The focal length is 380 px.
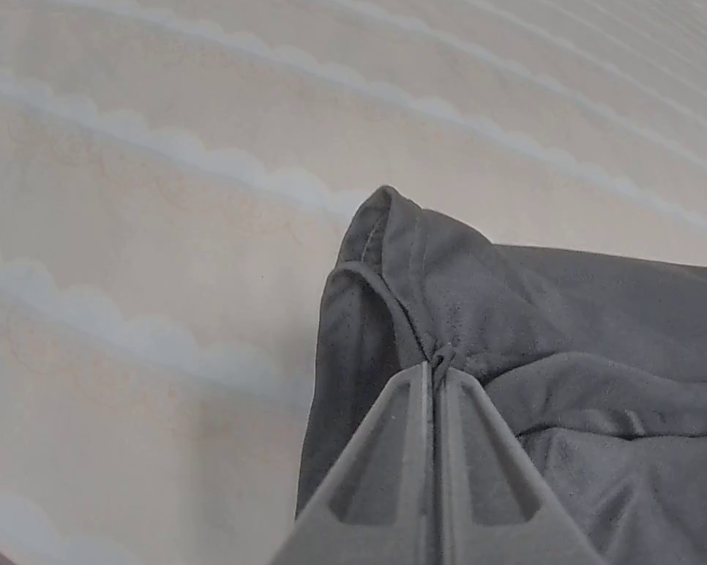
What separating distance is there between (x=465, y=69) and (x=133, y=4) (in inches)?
8.58

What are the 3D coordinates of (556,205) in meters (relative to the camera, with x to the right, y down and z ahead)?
(0.114, -0.040, 0.193)

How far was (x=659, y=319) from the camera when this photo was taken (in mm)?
168

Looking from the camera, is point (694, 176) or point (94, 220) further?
point (694, 176)

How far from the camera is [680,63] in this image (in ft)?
1.073

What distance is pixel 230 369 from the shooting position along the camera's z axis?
0.136 m

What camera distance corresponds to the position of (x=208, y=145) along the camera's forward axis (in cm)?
16.2

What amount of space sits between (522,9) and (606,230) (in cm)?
23.8

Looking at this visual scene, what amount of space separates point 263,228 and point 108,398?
3.32 inches

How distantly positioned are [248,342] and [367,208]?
0.071 m

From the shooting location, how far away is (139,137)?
0.156 metres

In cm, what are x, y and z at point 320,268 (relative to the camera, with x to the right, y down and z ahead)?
(-1.3, -0.5, 15.5)

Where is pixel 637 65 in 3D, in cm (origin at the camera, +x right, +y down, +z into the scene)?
(29.9, -21.9, 28.5)

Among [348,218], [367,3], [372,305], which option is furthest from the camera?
[367,3]

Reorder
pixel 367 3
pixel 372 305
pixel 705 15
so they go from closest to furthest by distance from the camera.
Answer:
pixel 372 305, pixel 367 3, pixel 705 15

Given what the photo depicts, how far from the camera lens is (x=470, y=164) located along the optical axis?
0.190m

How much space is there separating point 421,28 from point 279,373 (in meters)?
0.233

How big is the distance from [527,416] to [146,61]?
0.792 ft

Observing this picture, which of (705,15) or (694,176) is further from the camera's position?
(705,15)

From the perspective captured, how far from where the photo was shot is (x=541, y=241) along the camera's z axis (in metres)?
0.182

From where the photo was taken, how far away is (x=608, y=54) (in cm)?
27.6

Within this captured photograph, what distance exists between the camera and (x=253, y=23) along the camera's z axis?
0.631ft

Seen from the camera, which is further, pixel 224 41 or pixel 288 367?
pixel 224 41
